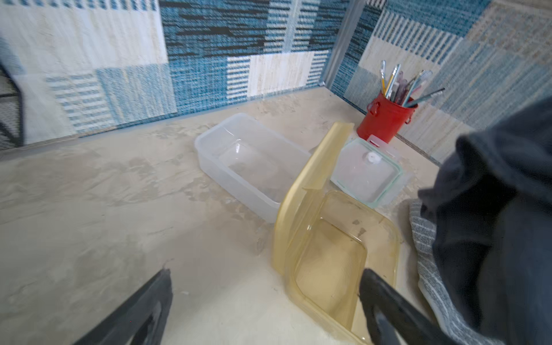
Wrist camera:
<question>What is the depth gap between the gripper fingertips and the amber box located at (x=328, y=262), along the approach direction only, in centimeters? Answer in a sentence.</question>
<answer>Along the tool axis, the amber box located at (x=328, y=262) sits beyond the tool tip by 14.1 cm.</answer>
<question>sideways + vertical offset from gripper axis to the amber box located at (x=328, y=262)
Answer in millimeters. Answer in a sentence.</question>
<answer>Move the gripper 95 mm to the right and 170 mm down.</answer>
